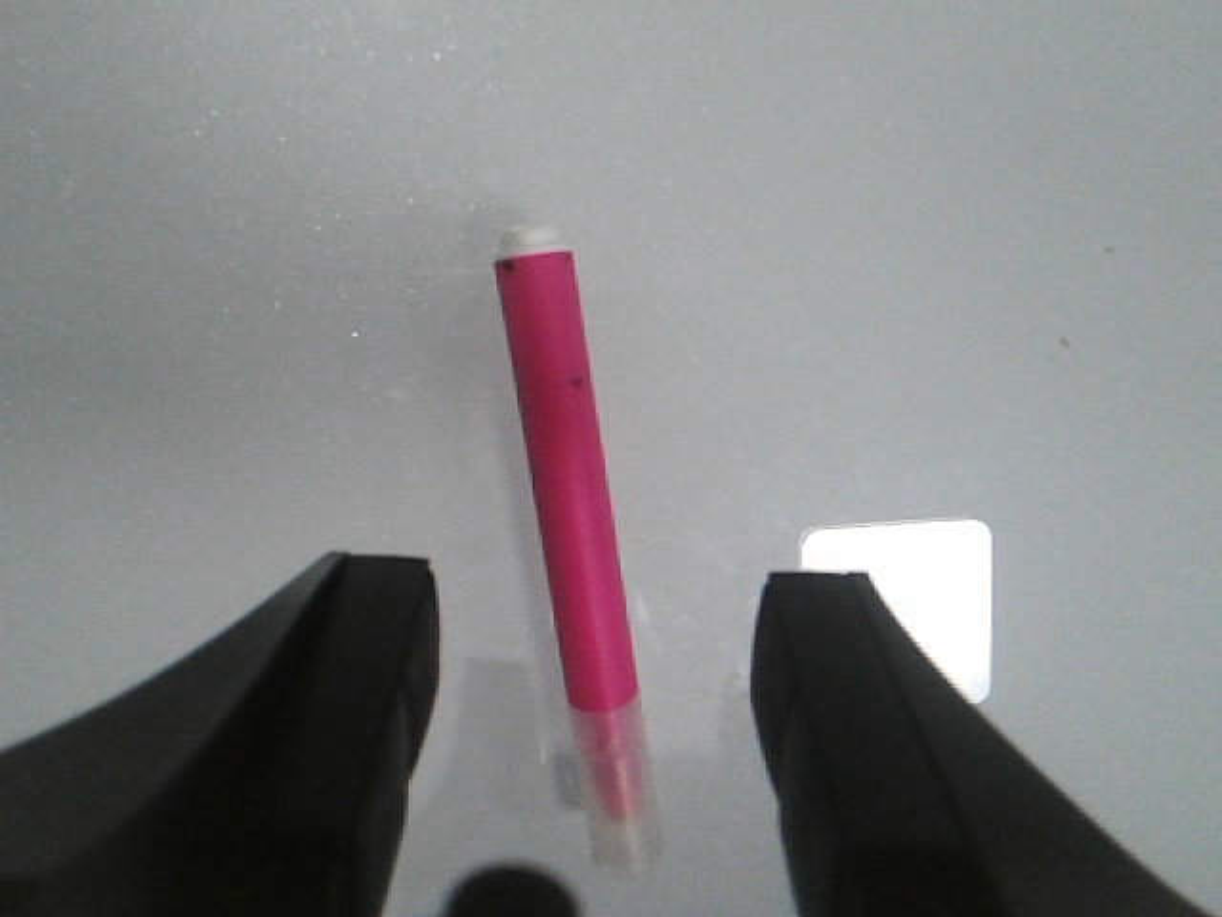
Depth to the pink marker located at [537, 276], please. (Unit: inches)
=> 7.1 in.
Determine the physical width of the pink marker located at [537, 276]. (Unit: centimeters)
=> 1.5 cm.
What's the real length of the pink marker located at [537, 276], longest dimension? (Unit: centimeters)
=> 14.3 cm.
